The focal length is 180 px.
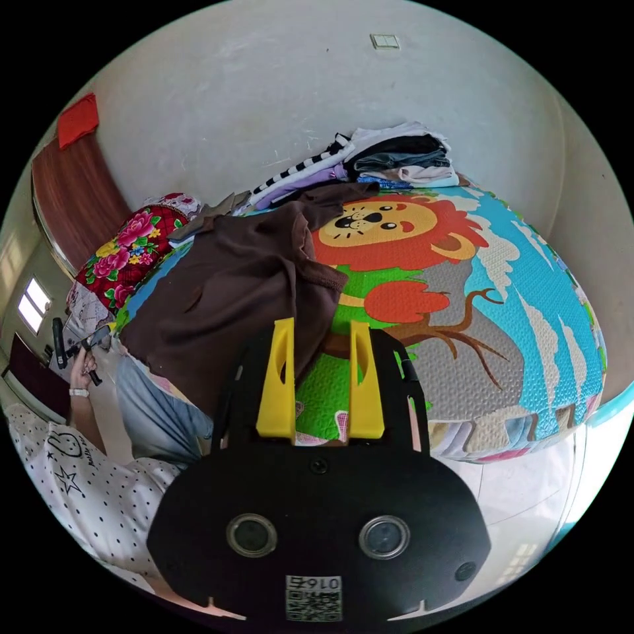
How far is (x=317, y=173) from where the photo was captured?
48.9 cm

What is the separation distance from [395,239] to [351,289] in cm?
13.2

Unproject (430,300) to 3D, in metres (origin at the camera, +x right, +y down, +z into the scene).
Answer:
(0.124, -0.024, 0.182)

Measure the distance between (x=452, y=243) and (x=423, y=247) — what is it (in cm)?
5.2

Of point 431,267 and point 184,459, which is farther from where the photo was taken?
point 184,459

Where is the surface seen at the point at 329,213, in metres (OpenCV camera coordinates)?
(0.023, -0.245, 0.379)

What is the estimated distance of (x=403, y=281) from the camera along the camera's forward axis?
8.28 inches

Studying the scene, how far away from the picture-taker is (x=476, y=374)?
0.123m

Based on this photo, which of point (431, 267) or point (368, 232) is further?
point (368, 232)

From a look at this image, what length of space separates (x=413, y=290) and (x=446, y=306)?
4.3cm

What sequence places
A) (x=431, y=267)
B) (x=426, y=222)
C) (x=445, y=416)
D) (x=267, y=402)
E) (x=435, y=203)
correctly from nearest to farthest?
(x=267, y=402)
(x=445, y=416)
(x=431, y=267)
(x=426, y=222)
(x=435, y=203)

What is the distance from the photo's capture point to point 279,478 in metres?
0.040

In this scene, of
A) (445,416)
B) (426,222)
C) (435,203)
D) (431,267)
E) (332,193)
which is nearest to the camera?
(445,416)

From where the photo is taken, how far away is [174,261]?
0.594 metres

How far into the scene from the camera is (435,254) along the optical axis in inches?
8.80

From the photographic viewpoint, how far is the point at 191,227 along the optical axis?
704 mm

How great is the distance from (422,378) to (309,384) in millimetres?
103

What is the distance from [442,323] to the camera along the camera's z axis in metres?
0.162

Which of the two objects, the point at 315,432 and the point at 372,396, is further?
the point at 315,432

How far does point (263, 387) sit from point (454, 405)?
145 mm

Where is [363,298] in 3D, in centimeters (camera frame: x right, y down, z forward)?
(5.2, -2.7, 21.1)

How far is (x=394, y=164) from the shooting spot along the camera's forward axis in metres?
0.382

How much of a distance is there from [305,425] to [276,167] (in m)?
1.035
